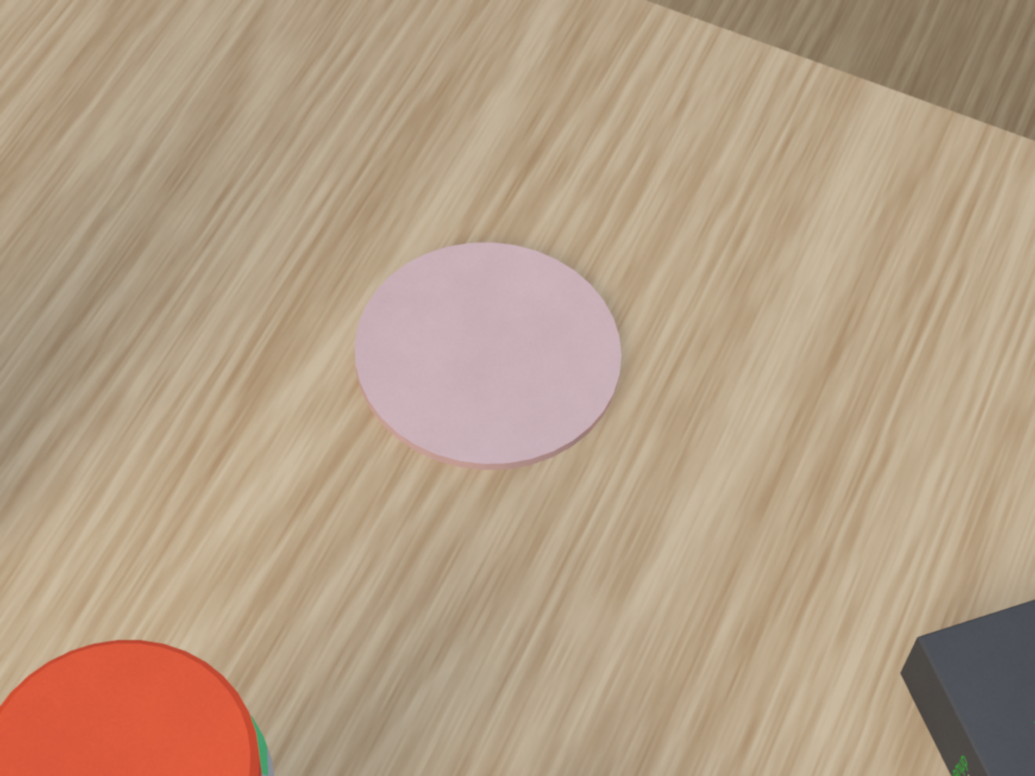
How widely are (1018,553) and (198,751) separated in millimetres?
304

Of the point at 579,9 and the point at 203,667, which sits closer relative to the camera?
the point at 203,667

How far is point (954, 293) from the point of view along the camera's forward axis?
0.73m

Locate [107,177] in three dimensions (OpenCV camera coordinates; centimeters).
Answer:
(-14.7, -7.5, 74.0)

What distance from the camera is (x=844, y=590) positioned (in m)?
0.66

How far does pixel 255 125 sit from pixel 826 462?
242mm

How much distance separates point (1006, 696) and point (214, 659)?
24.1 cm

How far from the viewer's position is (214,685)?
19.63 inches

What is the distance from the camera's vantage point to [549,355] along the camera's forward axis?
0.70m

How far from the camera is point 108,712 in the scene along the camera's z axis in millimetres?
494

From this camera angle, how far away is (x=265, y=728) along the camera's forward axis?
24.76 inches

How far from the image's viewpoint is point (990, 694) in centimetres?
61.7

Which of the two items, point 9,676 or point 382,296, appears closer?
point 9,676

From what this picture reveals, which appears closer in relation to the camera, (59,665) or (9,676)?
(59,665)

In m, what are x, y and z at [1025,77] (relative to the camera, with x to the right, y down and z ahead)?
(0.409, -0.251, 1.671)

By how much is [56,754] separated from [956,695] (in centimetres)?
27.1

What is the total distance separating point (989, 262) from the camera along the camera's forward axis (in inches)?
29.09
